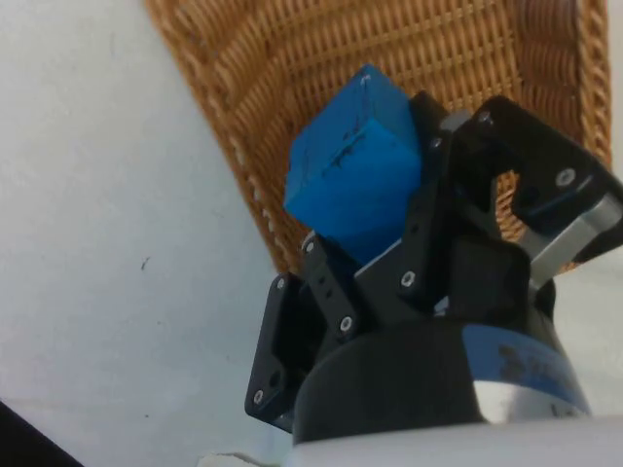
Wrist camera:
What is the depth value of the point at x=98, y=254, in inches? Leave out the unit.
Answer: 17.6
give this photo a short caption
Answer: gripper holding blue block over wicker basket
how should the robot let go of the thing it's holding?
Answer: lower it into the basket and open the fingers slowly so it doesn't bounce or tumble out.
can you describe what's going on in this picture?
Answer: a black robot gripper is holding a blue block over a brown woven basket. the basket sits on a pale, slightly marked surface, and there's something dark in the bottom left corner.
